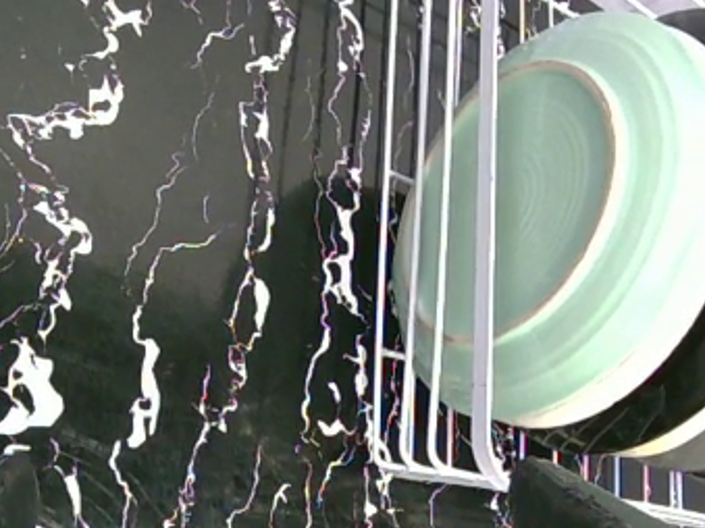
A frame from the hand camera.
What's the lateral misalignment of the plate at (616, 113) relative to the jaws, in cm?
Answer: right: 13.5 centimetres
Tell me whether the jaws would still fall short of the plate at (616, 113) once pushed 50 centimetres along their axis. Reply YES or NO.
Answer: NO
